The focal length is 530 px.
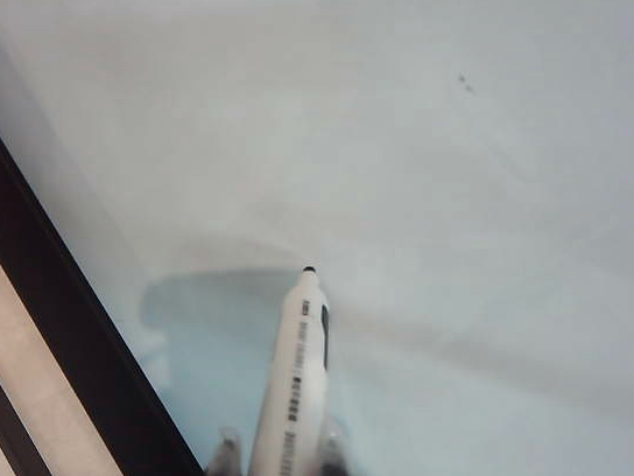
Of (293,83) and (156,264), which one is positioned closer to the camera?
(293,83)

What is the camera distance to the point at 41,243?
1.116 ft

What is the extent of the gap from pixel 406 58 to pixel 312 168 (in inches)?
2.00

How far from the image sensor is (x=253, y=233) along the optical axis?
0.709ft

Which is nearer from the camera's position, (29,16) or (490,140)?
(490,140)

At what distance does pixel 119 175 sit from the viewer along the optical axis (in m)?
0.28

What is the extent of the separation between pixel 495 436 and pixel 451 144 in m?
0.09

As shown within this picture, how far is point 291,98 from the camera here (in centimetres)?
18.4

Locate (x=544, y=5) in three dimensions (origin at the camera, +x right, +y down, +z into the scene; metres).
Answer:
(0.053, -0.055, 0.125)

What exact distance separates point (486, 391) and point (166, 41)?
0.18 m

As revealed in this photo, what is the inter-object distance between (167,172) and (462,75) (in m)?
0.15

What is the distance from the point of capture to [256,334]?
233 mm

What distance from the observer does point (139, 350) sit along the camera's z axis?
0.31 m

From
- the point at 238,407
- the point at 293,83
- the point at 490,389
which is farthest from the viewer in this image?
the point at 238,407

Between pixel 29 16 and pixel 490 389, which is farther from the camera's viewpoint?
pixel 29 16

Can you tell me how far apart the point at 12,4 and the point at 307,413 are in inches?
12.25

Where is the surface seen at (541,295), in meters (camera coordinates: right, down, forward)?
(0.061, 0.016, 0.143)

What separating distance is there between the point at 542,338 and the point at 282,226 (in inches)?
3.96

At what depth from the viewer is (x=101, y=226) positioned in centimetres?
30.3

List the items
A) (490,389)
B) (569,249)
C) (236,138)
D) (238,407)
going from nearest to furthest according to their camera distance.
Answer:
(569,249) → (490,389) → (236,138) → (238,407)

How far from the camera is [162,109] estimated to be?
0.770ft

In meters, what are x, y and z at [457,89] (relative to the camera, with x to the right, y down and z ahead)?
(0.038, -0.040, 0.144)

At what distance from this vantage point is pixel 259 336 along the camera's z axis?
0.23 metres
